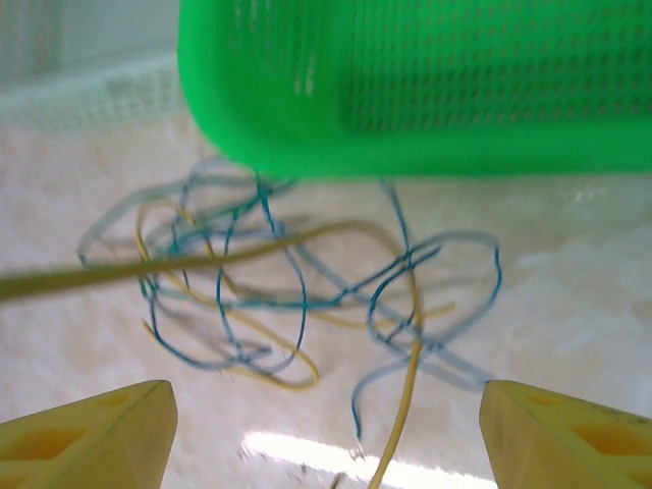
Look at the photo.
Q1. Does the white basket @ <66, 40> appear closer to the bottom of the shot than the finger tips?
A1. No.

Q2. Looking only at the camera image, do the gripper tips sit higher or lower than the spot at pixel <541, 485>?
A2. The gripper tips are higher in the camera image.

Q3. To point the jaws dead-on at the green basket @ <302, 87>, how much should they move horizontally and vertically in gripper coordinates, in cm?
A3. The in-plane displacement from the gripper axis to the green basket @ <302, 87> amounts to 1.4 cm to the left and 5.6 cm up.

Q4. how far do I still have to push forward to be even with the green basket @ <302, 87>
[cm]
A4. Measured along the approach axis, the fingertips are short of the green basket @ <302, 87> by 18.8 cm.

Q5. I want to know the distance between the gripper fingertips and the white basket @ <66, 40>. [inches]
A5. The white basket @ <66, 40> lies roughly 16.6 in from the fingertips.

